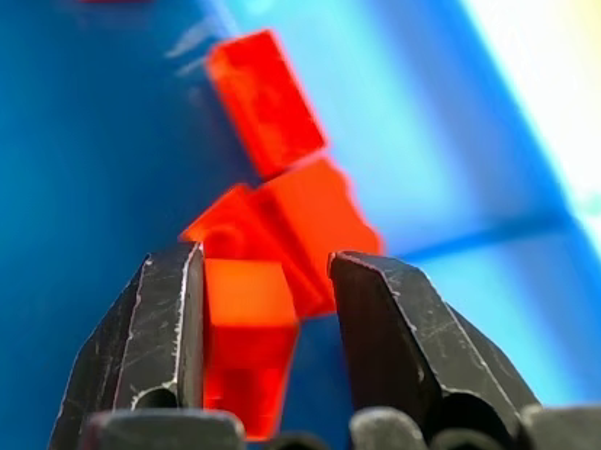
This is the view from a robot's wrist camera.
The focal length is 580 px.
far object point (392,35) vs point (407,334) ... point (392,35)
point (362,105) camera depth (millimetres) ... 158
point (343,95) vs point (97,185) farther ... point (343,95)
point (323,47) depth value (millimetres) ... 156
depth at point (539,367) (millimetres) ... 162
